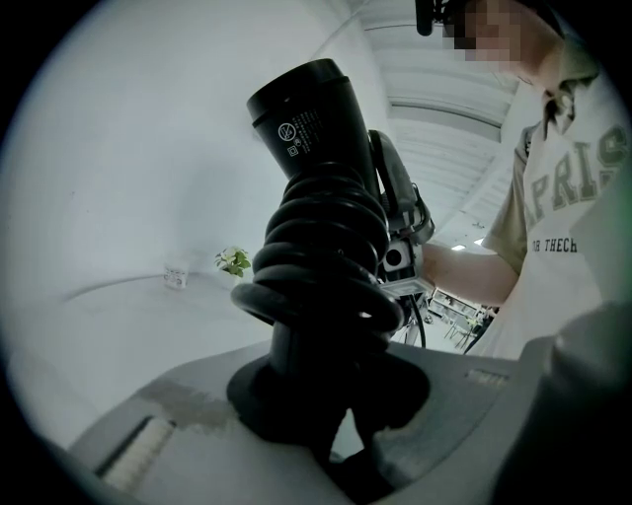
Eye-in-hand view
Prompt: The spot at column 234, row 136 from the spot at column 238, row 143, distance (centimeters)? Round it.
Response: ~3 centimeters

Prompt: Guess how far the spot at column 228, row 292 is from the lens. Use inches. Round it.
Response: Roughly 18 inches from the viewpoint.

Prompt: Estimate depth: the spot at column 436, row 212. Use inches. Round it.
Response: The camera is 115 inches from the spot at column 436, row 212.

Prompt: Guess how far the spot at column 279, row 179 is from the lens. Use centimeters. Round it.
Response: Somewhere near 60 centimeters.

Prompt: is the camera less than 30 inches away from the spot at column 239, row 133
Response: Yes.

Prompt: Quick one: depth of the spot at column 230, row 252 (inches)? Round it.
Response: Its depth is about 19 inches.

